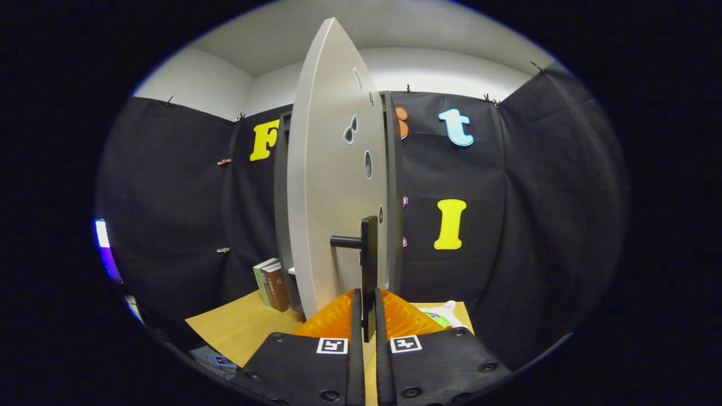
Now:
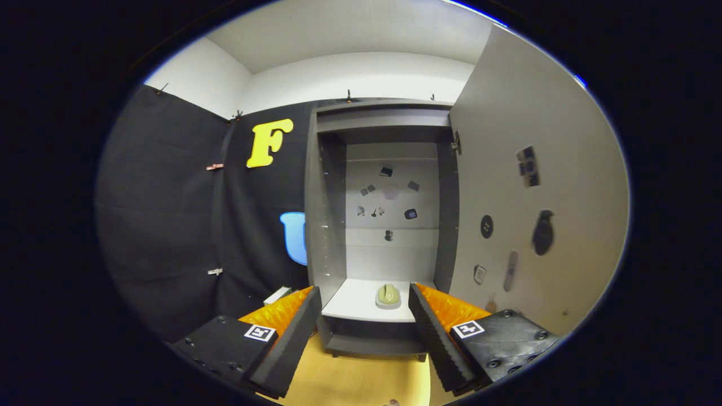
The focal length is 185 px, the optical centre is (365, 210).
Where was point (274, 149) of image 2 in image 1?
[270, 144]
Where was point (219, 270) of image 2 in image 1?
[226, 249]
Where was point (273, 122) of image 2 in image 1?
[270, 122]
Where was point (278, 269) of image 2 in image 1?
[274, 248]
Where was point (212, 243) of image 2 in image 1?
[221, 226]
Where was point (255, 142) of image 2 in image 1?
[256, 139]
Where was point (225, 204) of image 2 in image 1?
[233, 192]
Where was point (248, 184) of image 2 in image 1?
[251, 175]
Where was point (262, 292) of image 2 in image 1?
hidden
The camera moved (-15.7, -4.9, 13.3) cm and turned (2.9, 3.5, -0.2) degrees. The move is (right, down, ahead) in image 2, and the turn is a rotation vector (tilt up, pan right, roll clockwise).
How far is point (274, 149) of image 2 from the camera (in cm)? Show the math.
Same point in image 1: (270, 144)
Lens distortion: too large to triangulate
Estimated depth ≈ 80.0 cm
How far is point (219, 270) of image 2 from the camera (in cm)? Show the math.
Same point in image 1: (226, 249)
Lens distortion: too large to triangulate
Estimated depth ≈ 76.3 cm
